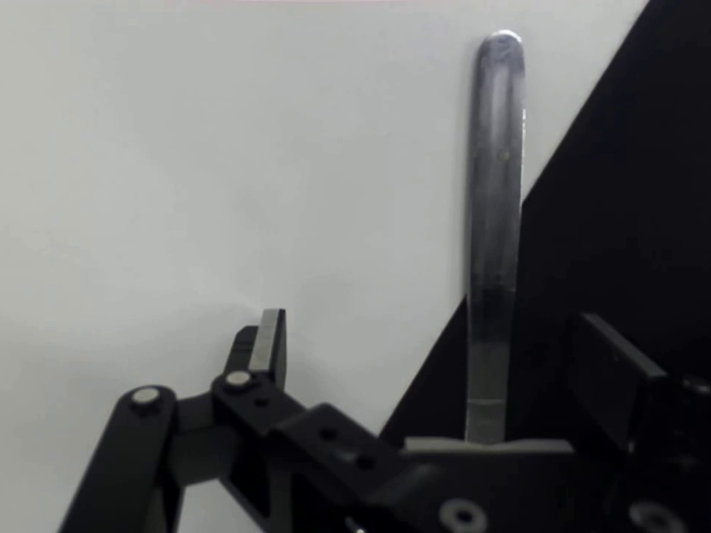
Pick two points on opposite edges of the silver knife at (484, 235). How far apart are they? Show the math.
Real size ≈ 1.7 cm
Opposite edges: (464, 235), (519, 237)
Size in pixels = √((519 - 464)² + (237 - 235)²) = 55 px
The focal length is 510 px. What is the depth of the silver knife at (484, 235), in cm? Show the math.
Distance from the camera = focal length · real size / size in pixels = 510 · 1.7 / 55 = 15.8 cm
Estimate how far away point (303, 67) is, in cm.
15.0
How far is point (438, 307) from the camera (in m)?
0.16
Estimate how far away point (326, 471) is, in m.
0.08
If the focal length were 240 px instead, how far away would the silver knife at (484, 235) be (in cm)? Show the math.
Distance from the camera = focal length · real size / size in pixels = 240 · 1.7 / 55 = 7.4 cm
